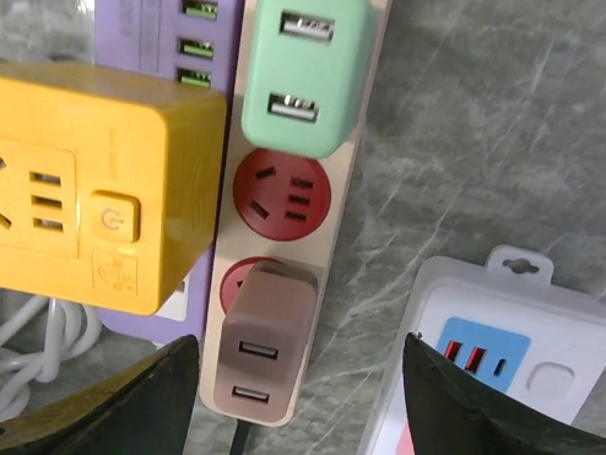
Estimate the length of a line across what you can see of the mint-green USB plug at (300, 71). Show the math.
True size ≈ 2.8 cm
Edge pixels: (249, 65), (364, 80)
Apparent size = sqrt((364 - 249)^2 + (80 - 65)^2) = 116 px
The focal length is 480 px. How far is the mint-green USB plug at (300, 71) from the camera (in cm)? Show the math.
Distance = focal length * true size / apparent size = 480 * 2.8 / 116 = 11.6 cm
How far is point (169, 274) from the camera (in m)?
0.141
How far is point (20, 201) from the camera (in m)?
0.126
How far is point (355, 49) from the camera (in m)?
0.110
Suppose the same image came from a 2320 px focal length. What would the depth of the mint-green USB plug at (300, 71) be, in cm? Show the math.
Distance = focal length * true size / apparent size = 2320 * 2.8 / 116 = 56.0 cm
